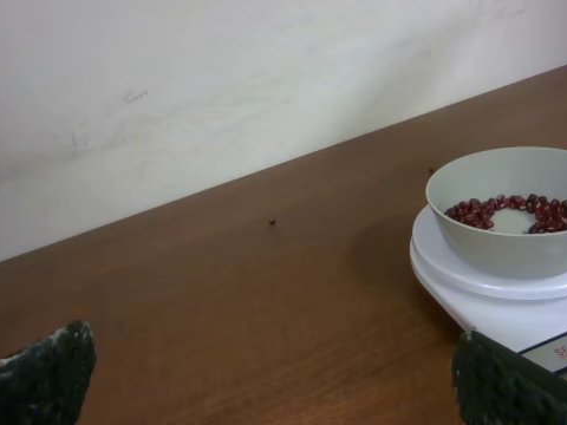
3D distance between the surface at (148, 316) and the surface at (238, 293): 9.6 cm.
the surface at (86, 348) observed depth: 9.1 cm.
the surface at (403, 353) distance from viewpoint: 27.5 cm.
